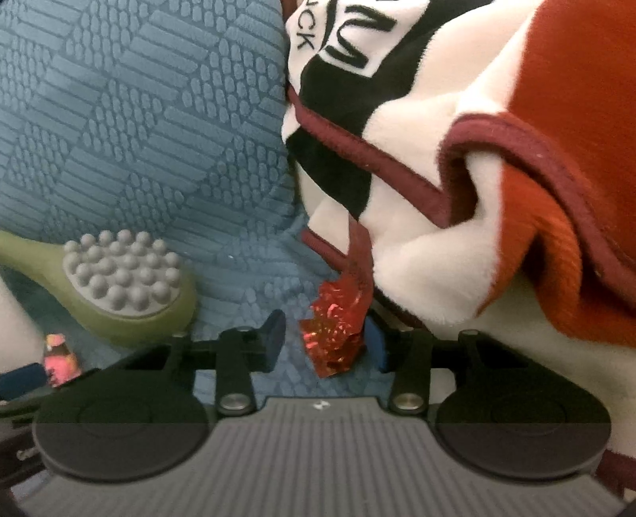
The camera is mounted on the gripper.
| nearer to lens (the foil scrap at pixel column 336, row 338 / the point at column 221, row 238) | The foil scrap at pixel column 336, row 338. |
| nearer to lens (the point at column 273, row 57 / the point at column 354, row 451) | The point at column 354, row 451. |
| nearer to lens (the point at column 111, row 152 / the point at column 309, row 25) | The point at column 309, row 25. |
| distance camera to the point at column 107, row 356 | 16.7 cm. |
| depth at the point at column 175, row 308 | 17.8 cm. |
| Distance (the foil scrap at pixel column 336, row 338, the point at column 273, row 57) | 20.4 cm. |
